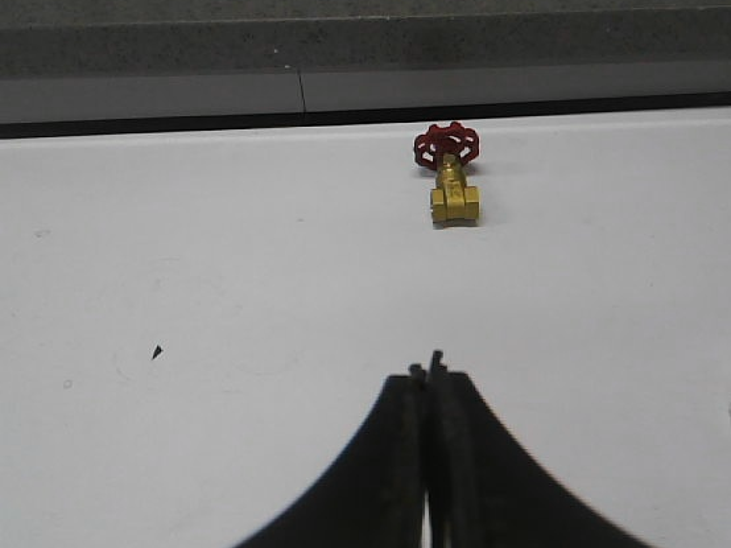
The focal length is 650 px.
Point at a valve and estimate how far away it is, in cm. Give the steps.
Position in the image: (446, 148)
Edges: (446, 127), (448, 221)
Size in pixels = √((448 - 446)² + (221 - 127)²) = 94 px
Actual size ≈ 7.2 cm
Distance = focal length · actual size / size in pixels = 650 · 7.2 / 94 = 49.8 cm
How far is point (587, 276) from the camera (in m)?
0.443
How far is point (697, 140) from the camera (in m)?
0.543
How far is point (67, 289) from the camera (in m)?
0.436
